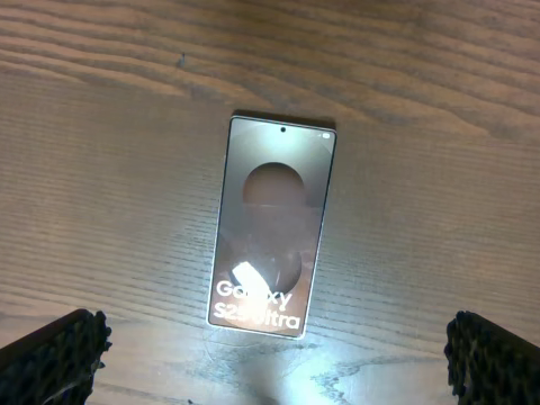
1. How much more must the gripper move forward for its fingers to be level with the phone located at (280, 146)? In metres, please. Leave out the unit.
0.18
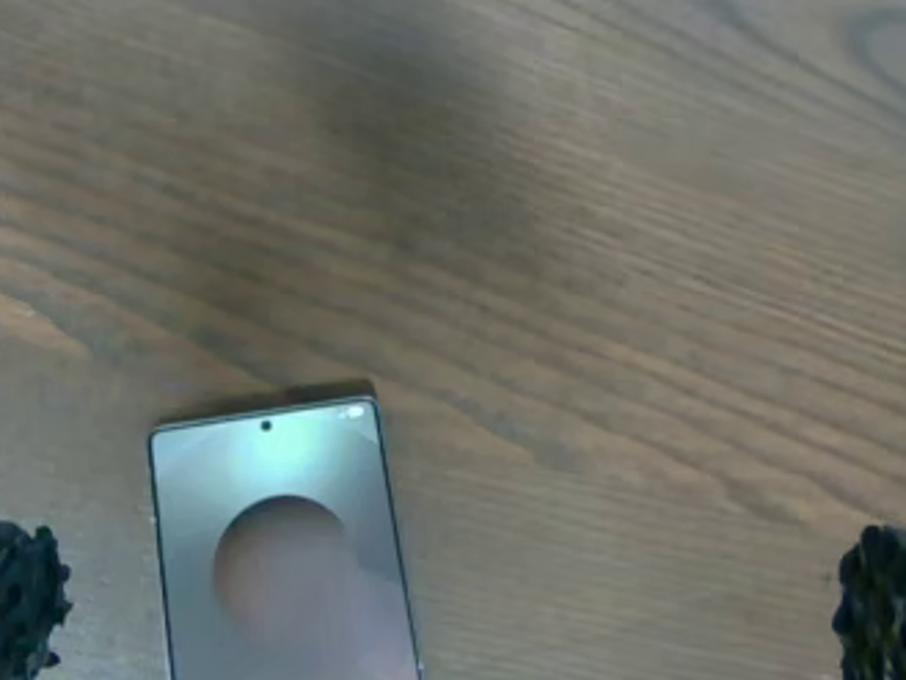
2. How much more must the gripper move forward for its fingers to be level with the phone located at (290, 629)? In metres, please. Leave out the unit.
0.13
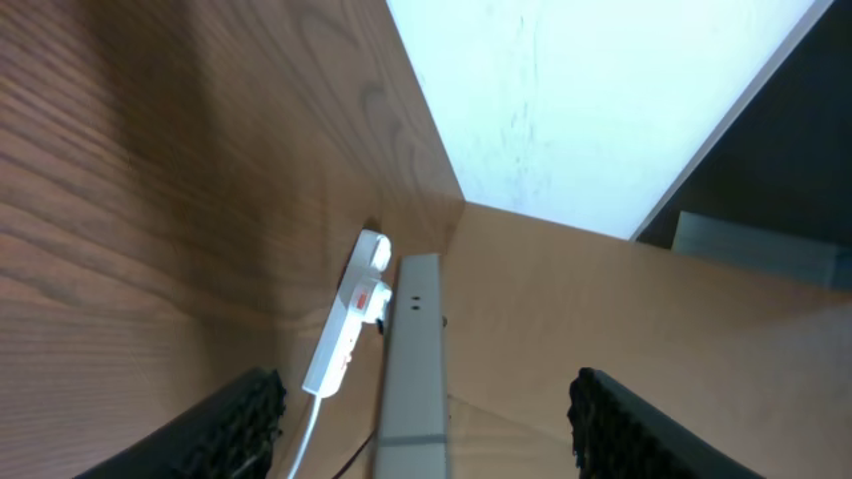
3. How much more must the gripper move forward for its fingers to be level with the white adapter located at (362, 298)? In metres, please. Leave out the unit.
0.35
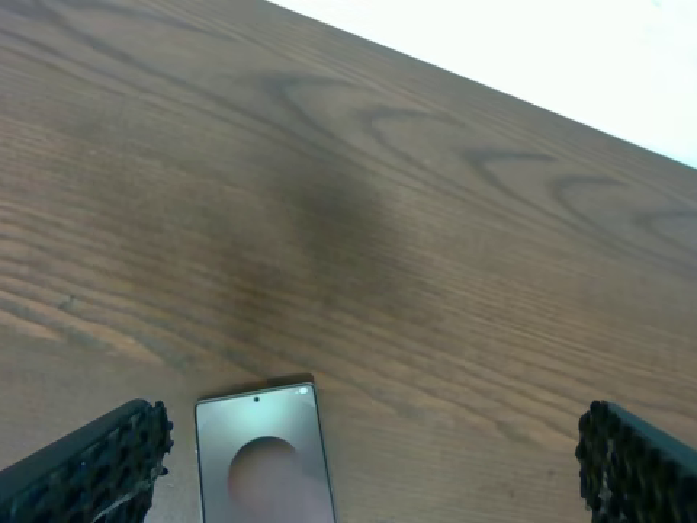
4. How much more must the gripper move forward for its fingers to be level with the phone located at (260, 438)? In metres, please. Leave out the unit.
0.14
